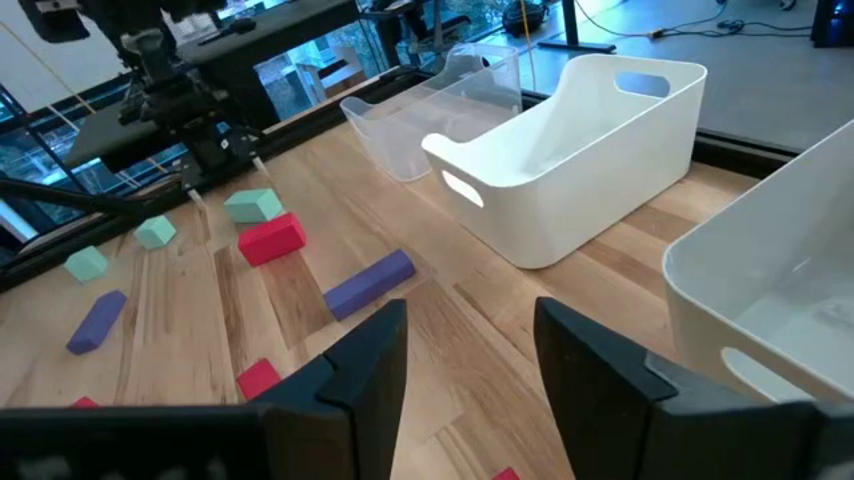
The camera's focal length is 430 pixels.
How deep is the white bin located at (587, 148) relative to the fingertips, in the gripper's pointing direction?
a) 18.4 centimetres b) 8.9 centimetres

a)

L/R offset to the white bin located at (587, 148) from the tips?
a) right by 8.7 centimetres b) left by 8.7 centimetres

a)

